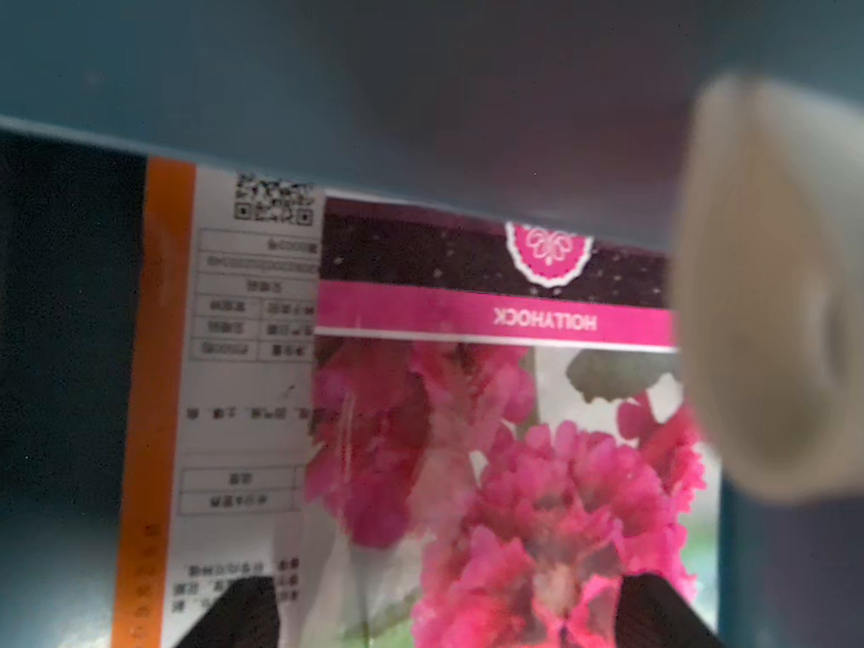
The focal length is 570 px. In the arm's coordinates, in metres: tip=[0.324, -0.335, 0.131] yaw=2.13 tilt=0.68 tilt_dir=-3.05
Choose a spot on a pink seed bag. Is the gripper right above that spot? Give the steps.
Pink seed bag: at (504, 530)
Where the gripper would land: (382, 539)
Offset right in the image ~ 0.029 m
Offset up in the image ~ -0.001 m
Image right, in the arm's axes = (cos(yaw), sin(yaw)) = (cos(2.13), sin(2.13)) = (-0.531, 0.848)
Image up, in the arm's axes = (-sin(yaw), cos(yaw)) = (-0.848, -0.531)
Move = offset right * image right + offset up * image up = 0.029 * (-0.531, 0.848) + (-0.001) * (-0.848, -0.531) = (-0.015, 0.025) m
New position = tip + move = (0.324, -0.335) + (-0.015, 0.025) = (0.309, -0.310) m
Distance to move = sqrt((-0.015)**2 + 0.025**2) = 0.029 m
Lined up (within 0.02 m)? 0.029 >= 0.02, so no
